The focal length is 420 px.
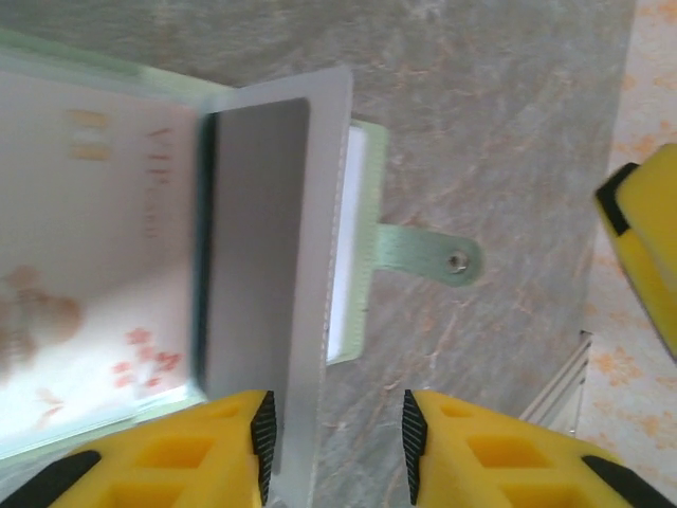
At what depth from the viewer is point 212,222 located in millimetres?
125

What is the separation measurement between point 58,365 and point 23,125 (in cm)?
5.9

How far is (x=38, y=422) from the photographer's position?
10.6 centimetres

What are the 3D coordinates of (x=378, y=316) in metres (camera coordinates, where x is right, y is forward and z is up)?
(0.023, 0.210, -0.031)

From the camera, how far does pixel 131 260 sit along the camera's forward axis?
114mm

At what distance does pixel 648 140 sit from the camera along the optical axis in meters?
0.447

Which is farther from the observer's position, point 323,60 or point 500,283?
point 500,283

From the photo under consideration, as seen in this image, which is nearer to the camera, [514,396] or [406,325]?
[406,325]

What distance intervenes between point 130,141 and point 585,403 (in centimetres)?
67.5

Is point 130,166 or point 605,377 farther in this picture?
point 605,377

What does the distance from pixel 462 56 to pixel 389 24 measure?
0.061m

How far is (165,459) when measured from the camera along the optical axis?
2.80 inches

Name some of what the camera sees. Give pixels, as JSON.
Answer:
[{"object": "grey credit card", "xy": [254, 243]}]

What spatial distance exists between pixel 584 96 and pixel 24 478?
432 millimetres

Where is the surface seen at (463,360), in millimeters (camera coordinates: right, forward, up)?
(92, 293, -74)

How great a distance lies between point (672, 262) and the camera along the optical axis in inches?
2.99

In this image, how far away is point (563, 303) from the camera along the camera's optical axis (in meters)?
0.436

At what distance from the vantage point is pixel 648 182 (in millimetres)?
84
